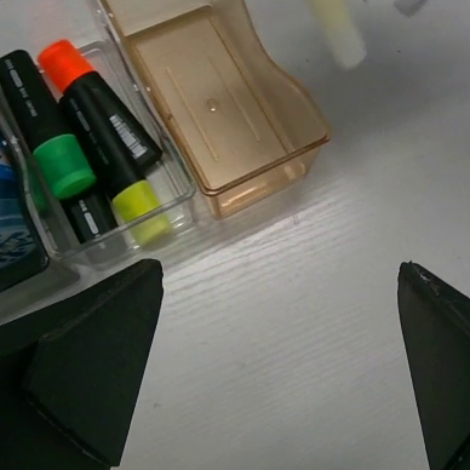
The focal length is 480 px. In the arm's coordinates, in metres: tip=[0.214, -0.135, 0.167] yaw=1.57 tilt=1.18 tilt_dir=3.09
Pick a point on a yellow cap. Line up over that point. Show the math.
Yellow cap: pixel (136, 201)
Where the gripper would land: (254, 316)
Offset right in the picture ~ -0.075 m
Offset up in the picture ~ 0.065 m
Picture right, in the arm's axes = (cos(yaw), sin(yaw)) = (cos(1.57), sin(1.57)) = (0.001, 1.000)
Picture up, in the arm's axes = (-sin(yaw), cos(yaw)) = (-1.000, 0.001)
Move = offset right * picture right + offset up * picture up = -0.075 * (0.001, 1.000) + 0.065 * (-1.000, 0.001) = (-0.065, -0.075) m
Goal = tip + move = (0.214, -0.135) + (-0.065, -0.075) = (0.149, -0.210) m
Distance to move = sqrt((-0.065)**2 + (-0.075)**2) = 0.099 m
Already lined up (within 0.02 m)? 0.099 >= 0.02, so no
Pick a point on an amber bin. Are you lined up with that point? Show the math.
Amber bin: pixel (248, 129)
Where the gripper would land: (254, 316)
Offset right in the picture ~ -0.008 m
Offset up in the picture ~ 0.128 m
Picture right, in the arm's axes = (cos(yaw), sin(yaw)) = (cos(1.57), sin(1.57)) = (0.001, 1.000)
Picture up, in the arm's axes = (-sin(yaw), cos(yaw)) = (-1.000, 0.001)
Move = offset right * picture right + offset up * picture up = -0.008 * (0.001, 1.000) + 0.128 * (-1.000, 0.001) = (-0.128, -0.008) m
Goal = tip + move = (0.214, -0.135) + (-0.128, -0.008) = (0.086, -0.143) m
Distance to move = sqrt((-0.128)**2 + (-0.008)**2) = 0.128 m
Lined up (within 0.02 m)? 0.128 >= 0.02, so no
